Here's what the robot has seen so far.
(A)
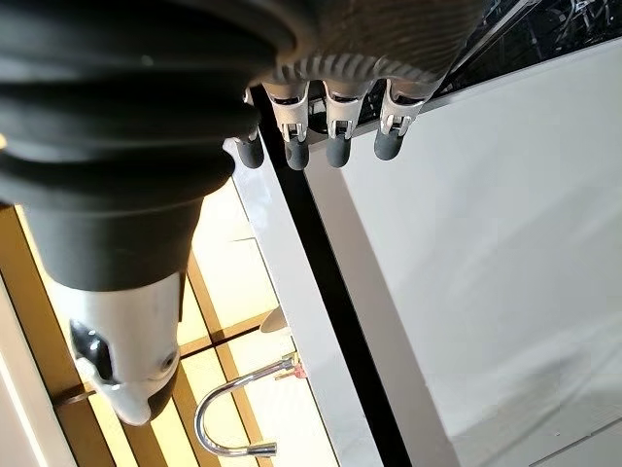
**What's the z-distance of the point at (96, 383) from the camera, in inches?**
Approximately 3.0 inches.

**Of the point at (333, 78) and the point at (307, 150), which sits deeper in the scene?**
The point at (307, 150), I'd say.

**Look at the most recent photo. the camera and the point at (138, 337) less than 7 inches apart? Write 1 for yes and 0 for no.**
1

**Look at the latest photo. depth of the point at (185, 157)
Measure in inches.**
Somewhere near 2.4 inches.

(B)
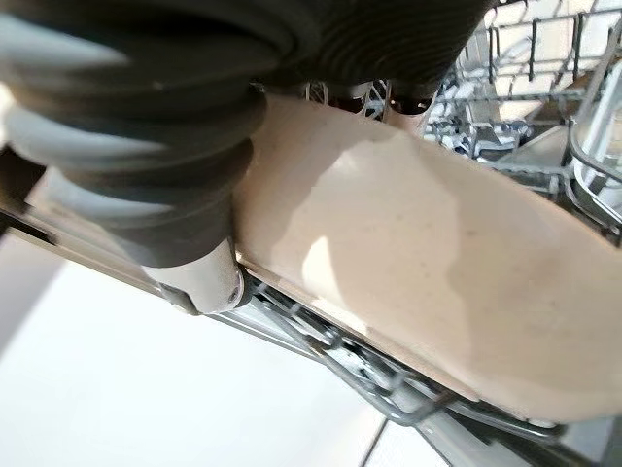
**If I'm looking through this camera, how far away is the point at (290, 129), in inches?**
Approximately 3.3 inches.

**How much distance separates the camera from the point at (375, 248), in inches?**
Around 3.2 inches.

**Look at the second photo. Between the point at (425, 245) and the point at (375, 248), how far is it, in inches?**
Roughly 0.5 inches in a straight line.

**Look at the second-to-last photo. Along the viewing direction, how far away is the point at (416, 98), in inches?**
Looks like 4.9 inches.

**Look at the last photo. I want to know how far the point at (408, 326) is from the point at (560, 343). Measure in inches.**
Best guess: 1.3 inches.

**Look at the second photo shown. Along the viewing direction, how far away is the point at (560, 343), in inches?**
Somewhere near 2.8 inches.

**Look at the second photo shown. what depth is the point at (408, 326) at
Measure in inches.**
I'd say 3.2 inches.

